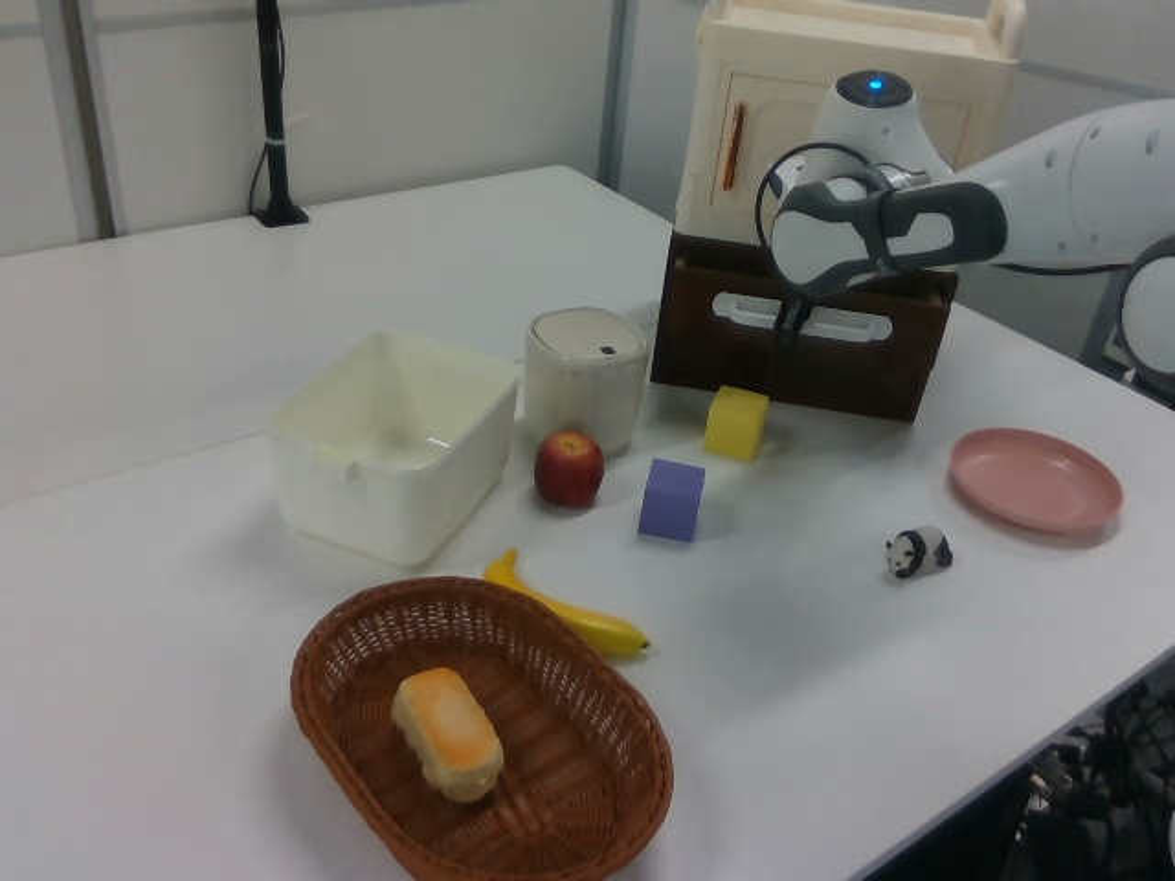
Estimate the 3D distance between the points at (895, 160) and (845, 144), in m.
0.05
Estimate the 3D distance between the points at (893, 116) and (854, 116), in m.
0.03
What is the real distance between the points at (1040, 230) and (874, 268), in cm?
14.8
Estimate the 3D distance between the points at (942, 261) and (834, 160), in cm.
21.8
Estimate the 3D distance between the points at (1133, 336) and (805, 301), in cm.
53.4
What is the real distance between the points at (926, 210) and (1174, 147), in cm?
18.6
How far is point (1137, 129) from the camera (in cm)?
72.6
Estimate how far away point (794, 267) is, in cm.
98.6
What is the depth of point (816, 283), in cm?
98.3
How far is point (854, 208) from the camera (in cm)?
91.4
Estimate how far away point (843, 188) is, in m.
0.97
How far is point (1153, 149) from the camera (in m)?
0.71
